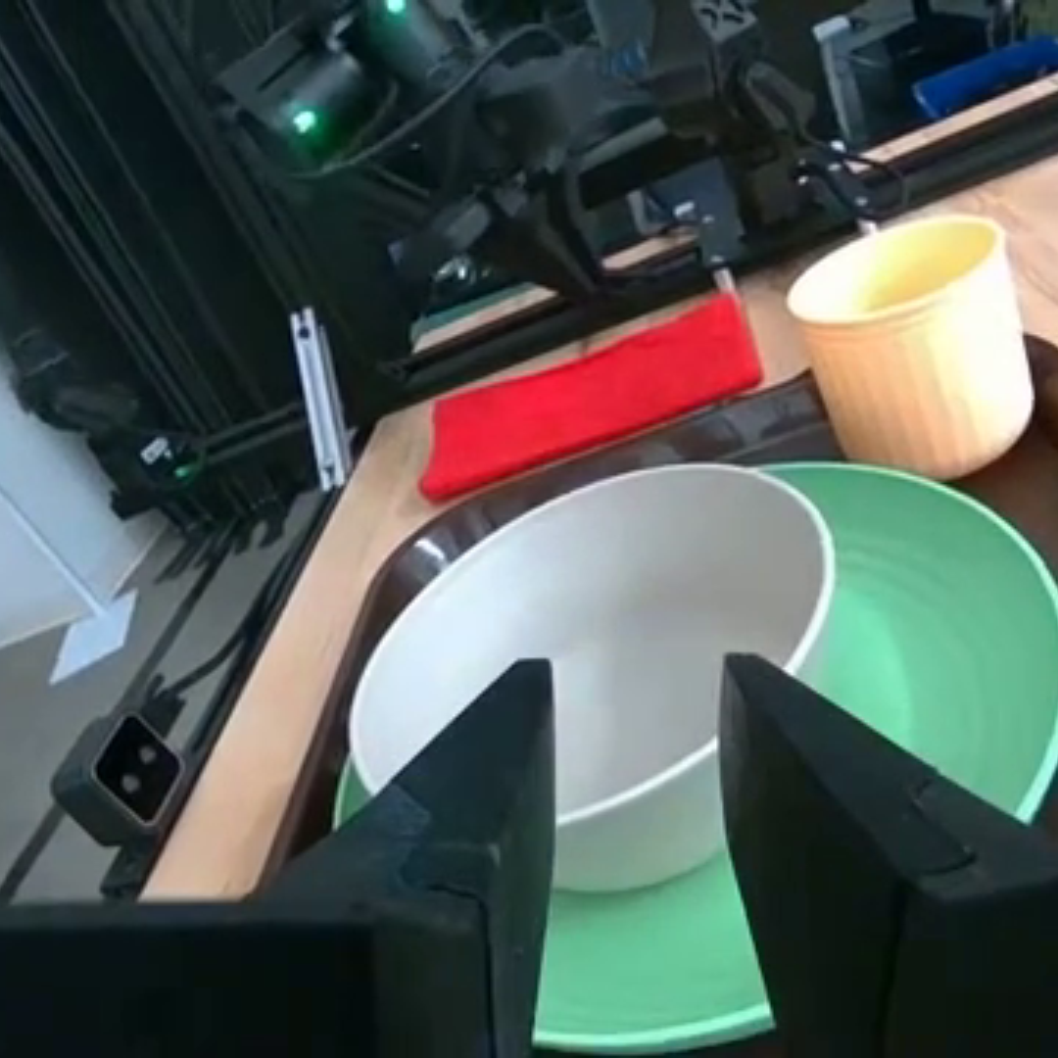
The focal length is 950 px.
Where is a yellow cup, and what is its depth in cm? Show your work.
Pixel: (891, 392)
Opposite edges: (816, 373), (1021, 332)
Span in the image = √((1021 − 816)² + (373 − 332)²) = 209 px
Physical span ≈ 8.0 cm
Distance = focal length × physical span / span in the image = 950 × 8.0 / 209 = 36.4 cm
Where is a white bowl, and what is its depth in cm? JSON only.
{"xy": [662, 571], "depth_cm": 38.5}
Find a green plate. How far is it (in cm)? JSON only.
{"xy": [950, 671], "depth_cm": 30.9}
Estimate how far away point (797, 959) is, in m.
0.078
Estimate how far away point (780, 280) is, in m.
0.681
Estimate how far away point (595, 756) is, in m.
0.361
